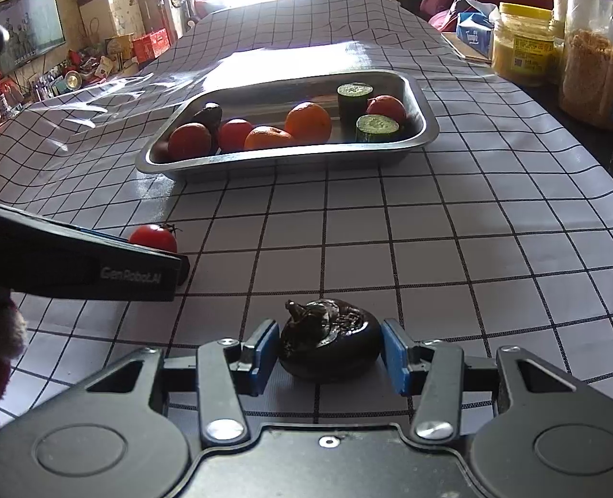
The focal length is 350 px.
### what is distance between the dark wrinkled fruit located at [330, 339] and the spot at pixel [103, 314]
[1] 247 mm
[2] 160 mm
[2] 160 mm

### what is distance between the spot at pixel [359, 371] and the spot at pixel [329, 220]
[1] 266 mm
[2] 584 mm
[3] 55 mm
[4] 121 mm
[4] 121 mm

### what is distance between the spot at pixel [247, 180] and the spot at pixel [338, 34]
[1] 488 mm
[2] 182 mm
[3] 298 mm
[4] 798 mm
[1] 488 mm

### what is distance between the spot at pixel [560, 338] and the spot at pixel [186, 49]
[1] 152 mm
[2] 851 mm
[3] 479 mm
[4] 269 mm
[2] 851 mm

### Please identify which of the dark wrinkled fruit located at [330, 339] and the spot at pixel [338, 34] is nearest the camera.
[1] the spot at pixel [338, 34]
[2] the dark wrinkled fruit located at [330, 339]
[2] the dark wrinkled fruit located at [330, 339]

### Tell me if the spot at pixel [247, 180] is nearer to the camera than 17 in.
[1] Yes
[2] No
[1] Yes

